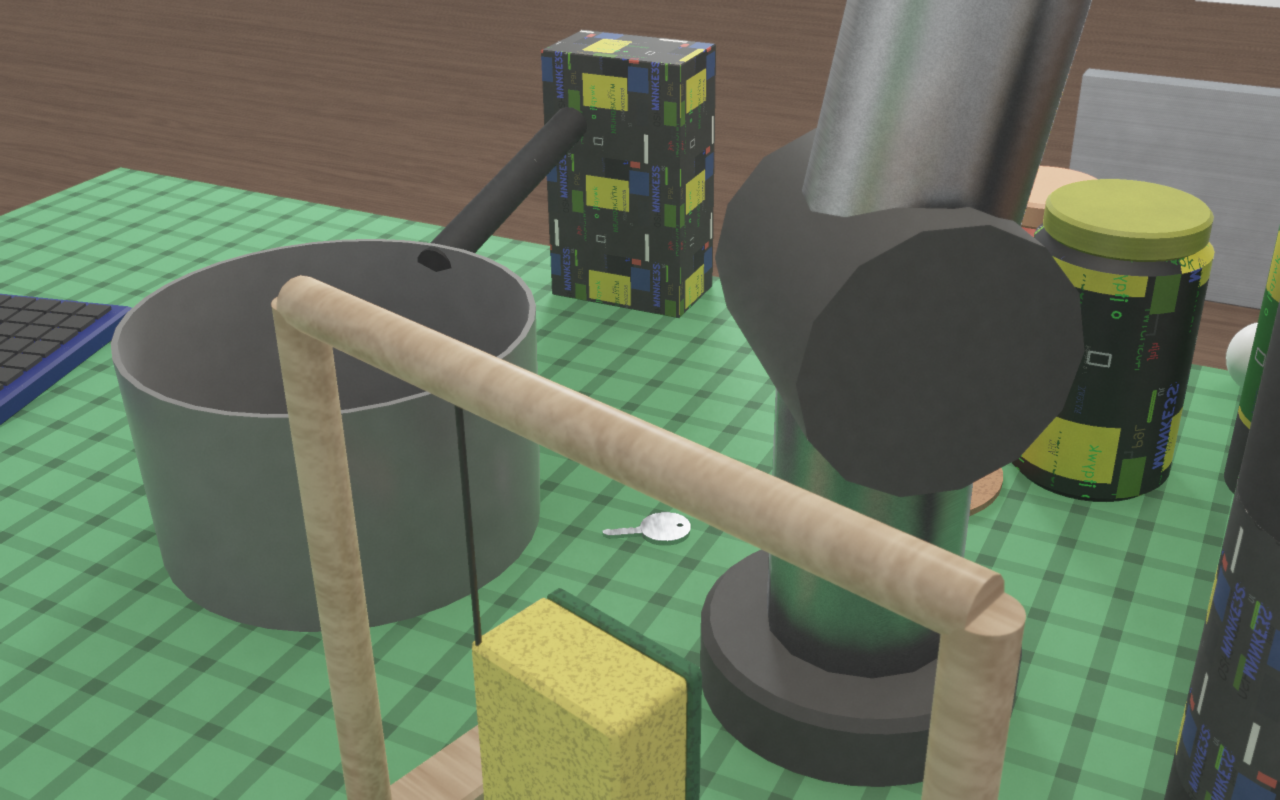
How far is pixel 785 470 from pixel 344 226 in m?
0.645

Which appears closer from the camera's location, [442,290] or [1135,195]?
[1135,195]

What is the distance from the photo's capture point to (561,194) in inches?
36.29

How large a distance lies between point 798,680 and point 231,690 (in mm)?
247

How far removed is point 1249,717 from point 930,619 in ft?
0.751

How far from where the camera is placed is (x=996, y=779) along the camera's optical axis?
11.27 inches

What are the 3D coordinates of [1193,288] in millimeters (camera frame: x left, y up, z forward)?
(-268, 54, 665)

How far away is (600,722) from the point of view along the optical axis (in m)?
0.379

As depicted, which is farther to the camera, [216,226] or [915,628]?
[216,226]

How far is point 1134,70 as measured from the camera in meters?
3.964

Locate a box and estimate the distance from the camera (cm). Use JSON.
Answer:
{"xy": [633, 170], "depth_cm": 89.0}

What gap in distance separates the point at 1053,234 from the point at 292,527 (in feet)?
1.281

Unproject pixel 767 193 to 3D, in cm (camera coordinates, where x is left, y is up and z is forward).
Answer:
(-4.8, 7.8, 51.7)

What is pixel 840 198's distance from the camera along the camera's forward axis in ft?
1.538

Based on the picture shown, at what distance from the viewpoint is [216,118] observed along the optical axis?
143.76 inches

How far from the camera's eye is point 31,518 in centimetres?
71.9

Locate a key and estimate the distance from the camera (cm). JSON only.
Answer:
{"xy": [656, 529], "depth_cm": 69.8}

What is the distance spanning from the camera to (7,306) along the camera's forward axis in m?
0.914
